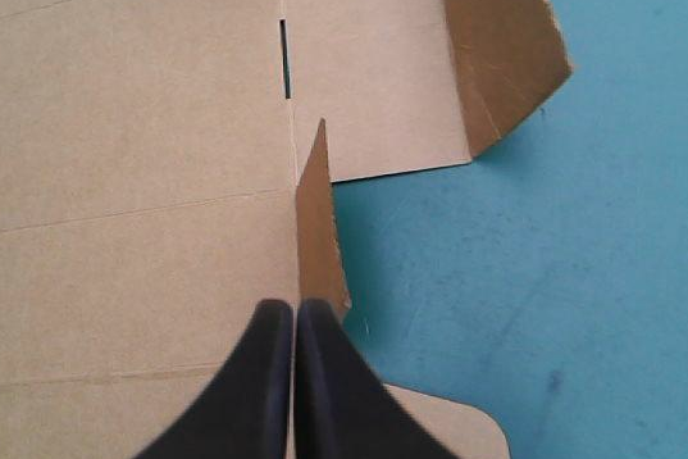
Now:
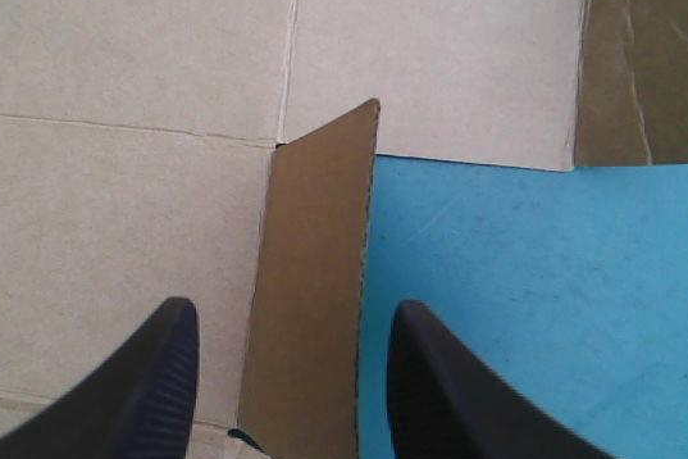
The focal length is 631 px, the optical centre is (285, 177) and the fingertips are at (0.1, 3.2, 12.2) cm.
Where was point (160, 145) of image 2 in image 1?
[229, 205]
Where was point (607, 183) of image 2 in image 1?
[495, 164]
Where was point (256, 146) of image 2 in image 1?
[285, 192]
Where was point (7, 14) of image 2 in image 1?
[132, 156]
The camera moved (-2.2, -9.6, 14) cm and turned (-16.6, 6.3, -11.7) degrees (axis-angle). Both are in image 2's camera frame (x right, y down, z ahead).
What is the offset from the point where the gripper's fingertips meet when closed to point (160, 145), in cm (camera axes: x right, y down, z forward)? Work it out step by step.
Same point in image 1: (229, 205)
Lens distortion: small
Without the rotation = (229, 205) rotated by (16.6, -6.3, 11.7) degrees = (170, -1)
Parallax in y = -1 - 145 = -146 px
Pixels from centre = -1 - 177 = -178 px
Depth = (focal length * move down - pixels from centre * move ahead) / parallax = (631 * (-9.6) - (-178) * 14) / (-146) = (-6057.6 - (-2492)) / (-146) = -3565.6 / (-146) = 24.4 cm
Right of the camera = (x - centre x) * depth / focal length = (160 - 285) * 24.4 / 631 = -4.8 cm
Down from the camera = (y - centre y) * depth / focal length = (145 - 177) * 24.4 / 631 = -1.2 cm
From the fingertips = (right, down, depth) - fingertips = (-4.8, -1.2, 24.4) - (0.1, 3.2, 12.2) = (-4.9, -4.4, 12.2) cm
Would the fingertips close on that exact spot? no
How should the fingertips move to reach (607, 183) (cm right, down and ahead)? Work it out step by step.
Same point in image 1: (495, 164)
Lens distortion: small
Without the rotation = (495, 164) rotated by (16.6, -6.3, 11.7) degrees = (444, 17)
Parallax in y = 17 - 183 = -166 px
Pixels from centre = 17 - 177 = -160 px
Depth = (focal length * move down - pixels from centre * move ahead) / parallax = (631 * (-9.6) - (-160) * 14) / (-166) = (-6057.6 - (-2240)) / (-166) = -3817.6 / (-166) = 23.0 cm
Right of the camera = (x - centre x) * depth / focal length = (607 - 285) * 23.0 / 631 = 11.7 cm
Down from the camera = (y - centre y) * depth / focal length = (183 - 177) * 23.0 / 631 = 0.2 cm
From the fingertips = (right, down, depth) - fingertips = (11.7, 0.2, 23.0) - (0.1, 3.2, 12.2) = (11.6, -3.0, 10.8) cm
Would the fingertips close on that exact spot? no
